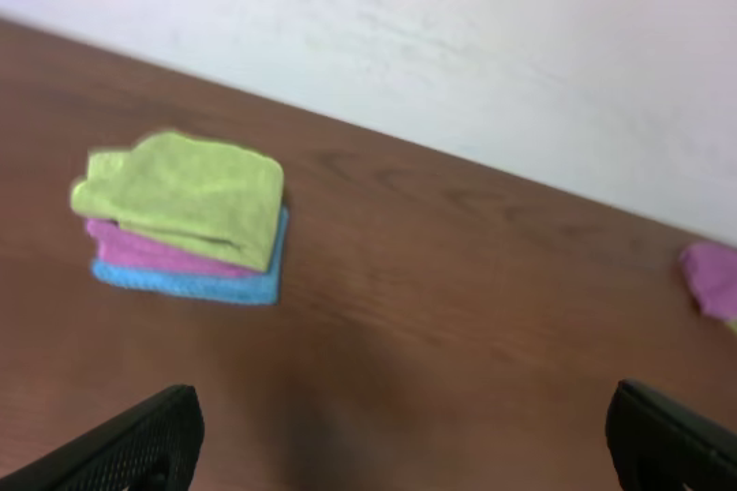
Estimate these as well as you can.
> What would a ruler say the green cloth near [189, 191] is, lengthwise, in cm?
Probably 18.2 centimetres.
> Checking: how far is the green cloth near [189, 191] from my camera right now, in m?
Close to 0.386 metres.
